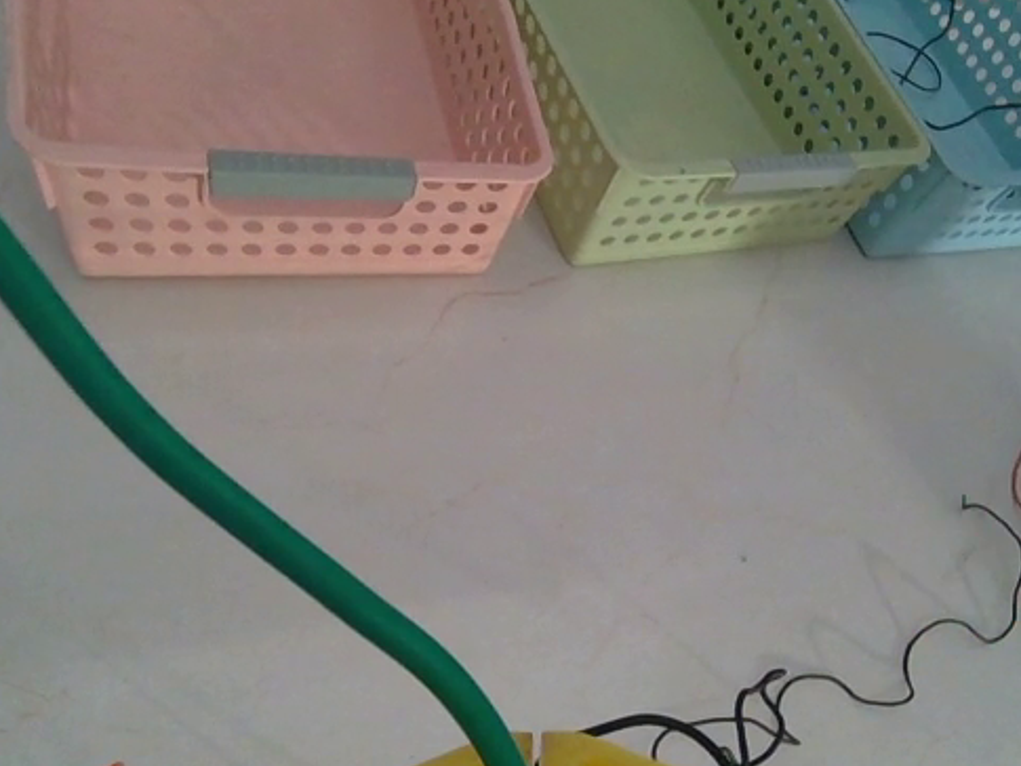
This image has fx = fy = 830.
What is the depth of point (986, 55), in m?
0.627
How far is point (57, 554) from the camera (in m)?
0.308
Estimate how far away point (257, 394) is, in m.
0.361
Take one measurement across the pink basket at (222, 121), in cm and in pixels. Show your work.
Actual span ≈ 20.7 cm
Edge pixels: (11, 119), (539, 119)
Span in pixels = 539 - 11 = 528 px
